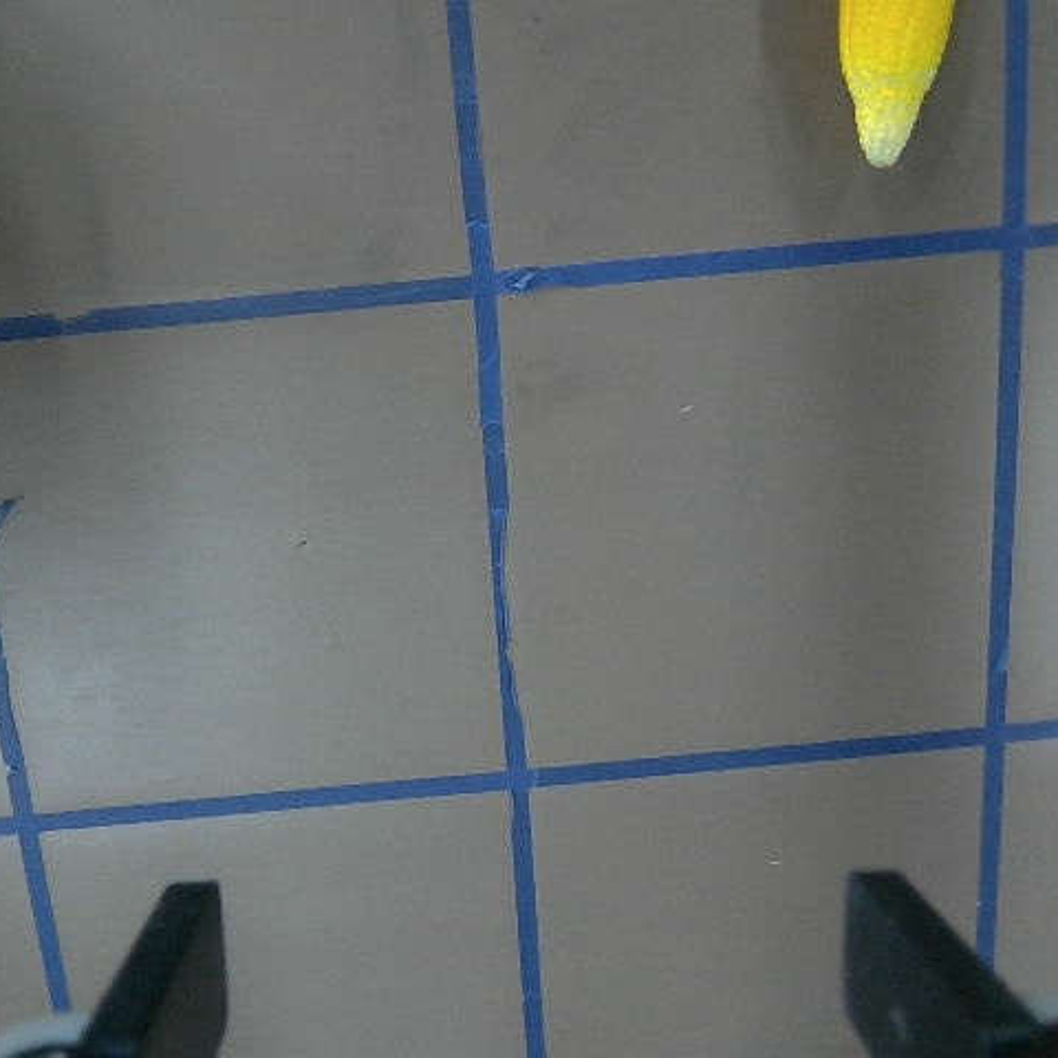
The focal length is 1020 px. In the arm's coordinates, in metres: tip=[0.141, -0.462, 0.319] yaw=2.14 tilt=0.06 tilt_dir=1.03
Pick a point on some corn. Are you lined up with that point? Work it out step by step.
Corn: at (891, 38)
Where the gripper would land: (465, 548)
Gap right in the image ≈ 0.169 m
Gap up in the image ≈ 0.207 m
Image right, in the arm's axes = (cos(yaw), sin(yaw)) = (cos(2.14), sin(2.14)) = (-0.539, 0.842)
Image up, in the arm's axes = (-sin(yaw), cos(yaw)) = (-0.842, -0.539)
Move = gap right × image right + gap up × image up = 0.169 × (-0.539, 0.842) + 0.207 × (-0.842, -0.539) = (-0.265, 0.031) m
New position = tip + move = (0.141, -0.462) + (-0.265, 0.031) = (-0.124, -0.431) m
Distance to move = √((-0.265)² + 0.031²) = 0.267 m
Lined up (within 0.02 m)? 0.267 ≥ 0.02, so no
